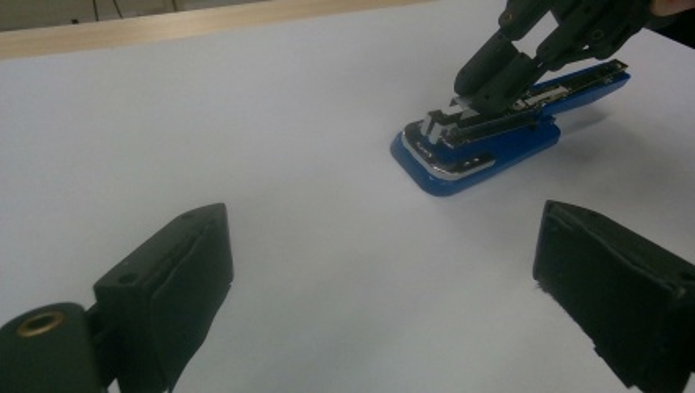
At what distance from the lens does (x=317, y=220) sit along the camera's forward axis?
0.204m

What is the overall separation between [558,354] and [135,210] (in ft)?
0.753

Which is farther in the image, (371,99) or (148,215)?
(371,99)

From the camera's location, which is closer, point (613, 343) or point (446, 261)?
point (613, 343)

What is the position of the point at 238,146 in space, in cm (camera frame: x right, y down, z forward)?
(-7.2, -3.3, 23.6)

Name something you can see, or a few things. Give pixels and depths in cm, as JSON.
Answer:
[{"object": "stapler", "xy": [477, 143], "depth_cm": 23.6}]

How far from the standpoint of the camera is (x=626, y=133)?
0.301 m

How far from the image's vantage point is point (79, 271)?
16.8 cm

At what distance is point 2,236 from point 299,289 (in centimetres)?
14.9

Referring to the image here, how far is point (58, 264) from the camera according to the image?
169mm

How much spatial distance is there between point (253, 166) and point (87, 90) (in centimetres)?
14.3

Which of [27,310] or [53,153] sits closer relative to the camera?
[27,310]

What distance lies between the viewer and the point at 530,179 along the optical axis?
24.9 centimetres

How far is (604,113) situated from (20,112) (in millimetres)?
455

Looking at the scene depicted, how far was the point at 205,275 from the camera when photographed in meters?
0.078

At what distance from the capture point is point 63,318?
5.8 cm

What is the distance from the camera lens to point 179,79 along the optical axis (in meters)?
0.276

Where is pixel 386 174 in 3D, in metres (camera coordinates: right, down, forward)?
(0.025, -0.015, 0.234)
